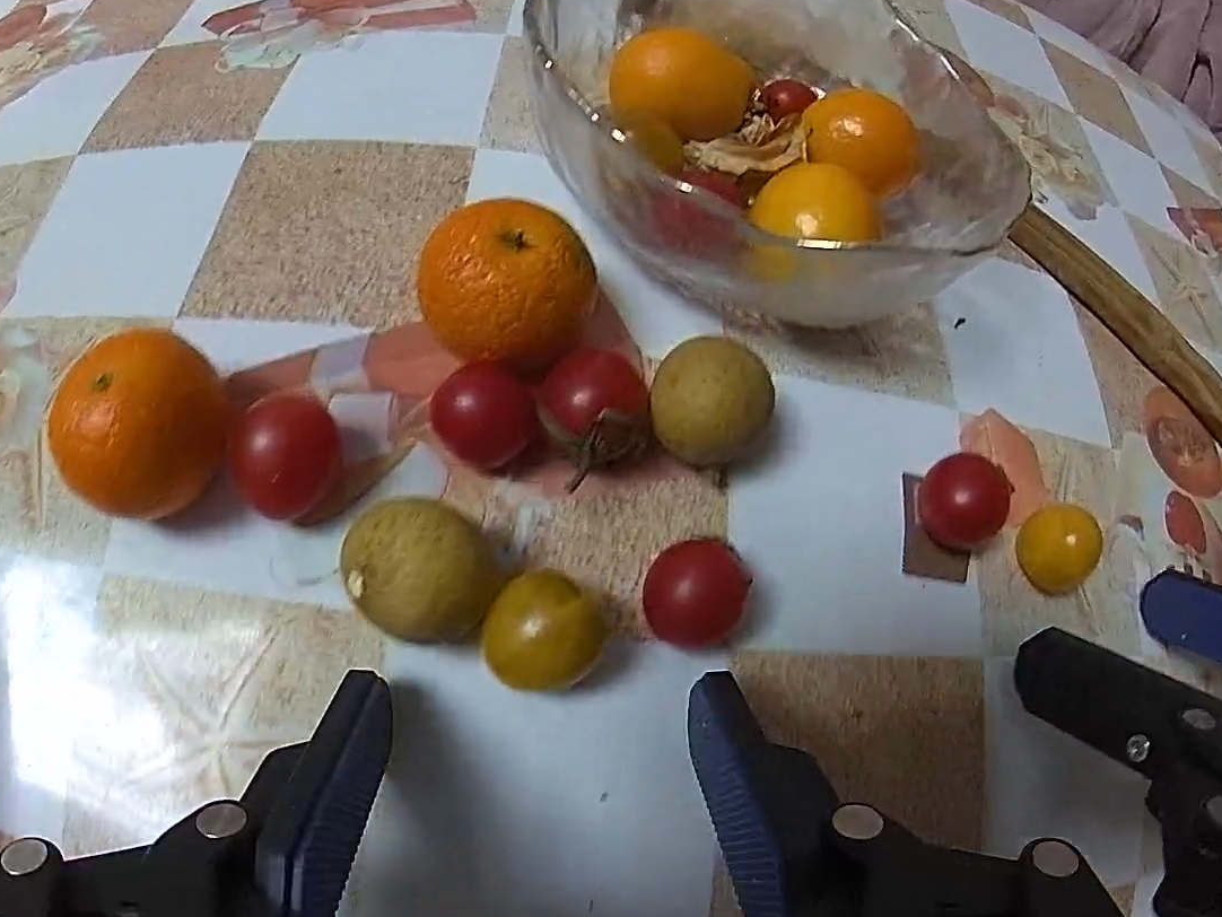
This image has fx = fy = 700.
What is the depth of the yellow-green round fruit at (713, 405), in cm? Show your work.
True span ~ 2.5 cm
Edges: (713, 337), (713, 465)
Apparent span = 465 - 337 = 128 px
Distance = focal length * true span / apparent span = 700 * 2.5 / 128 = 13.7 cm
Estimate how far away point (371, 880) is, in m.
0.11
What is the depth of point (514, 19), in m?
0.20
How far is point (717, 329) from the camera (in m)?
0.16
